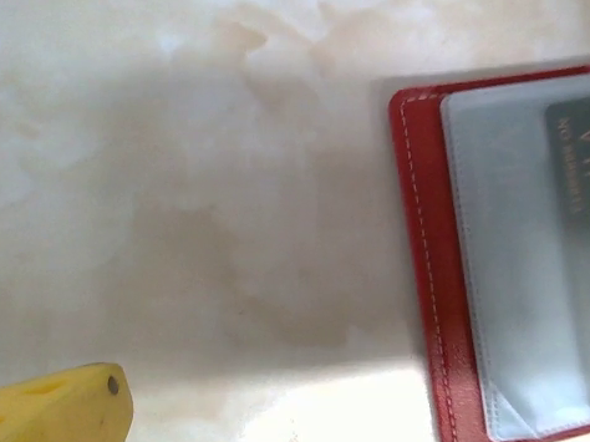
- Give me the depth of the red card holder at (425, 284). Answer in centimeters.
- roughly 13.6 centimetres
- Which side would I find the red card holder at (425, 284) on relative to my fingers, left or right?
- right
